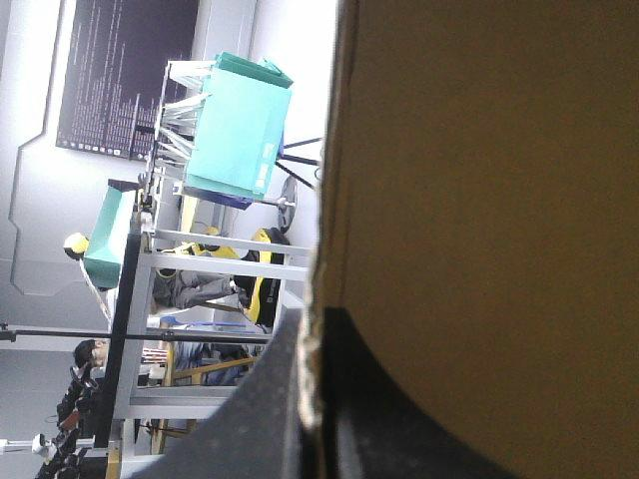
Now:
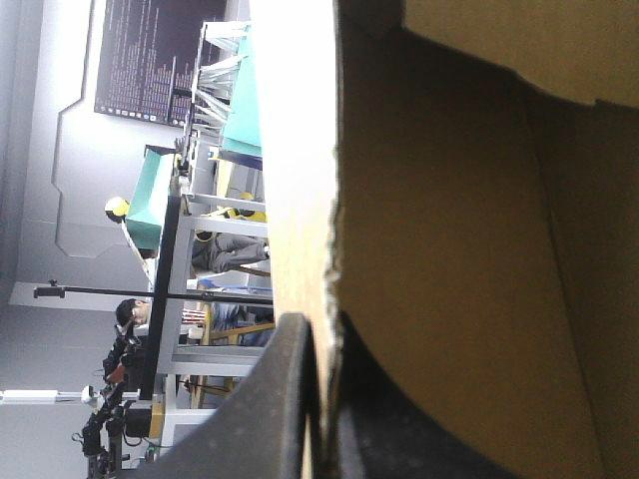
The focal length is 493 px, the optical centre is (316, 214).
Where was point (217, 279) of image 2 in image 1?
[180, 316]
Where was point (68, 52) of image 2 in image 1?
[30, 86]
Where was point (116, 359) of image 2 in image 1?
[71, 404]
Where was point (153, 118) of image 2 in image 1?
[117, 152]
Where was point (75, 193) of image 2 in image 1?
[33, 228]
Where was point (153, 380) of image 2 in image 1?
[109, 426]
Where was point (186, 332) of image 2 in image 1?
[146, 373]
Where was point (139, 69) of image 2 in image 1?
[103, 103]
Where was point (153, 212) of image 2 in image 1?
[112, 249]
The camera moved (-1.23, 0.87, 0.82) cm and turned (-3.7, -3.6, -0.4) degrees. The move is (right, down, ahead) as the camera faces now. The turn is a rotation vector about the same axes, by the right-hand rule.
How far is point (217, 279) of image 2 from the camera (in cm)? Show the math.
In image 1: (180, 316)
Lens distortion: small
With the camera's turn undone = (180, 316) rotated by (3.7, 3.6, 0.4) degrees = (214, 281)
Shift in x = 214 - 217 = -3 px, too small to triangulate
Depth by eye ≈ 208.0 cm
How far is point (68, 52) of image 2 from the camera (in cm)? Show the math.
In image 1: (30, 86)
Lens distortion: small
With the camera's turn undone = (30, 86) rotated by (3.7, 3.6, 0.4) degrees = (66, 54)
Shift in x = 66 - 68 = -2 px, too small to triangulate
Depth by eye ≈ 245.0 cm
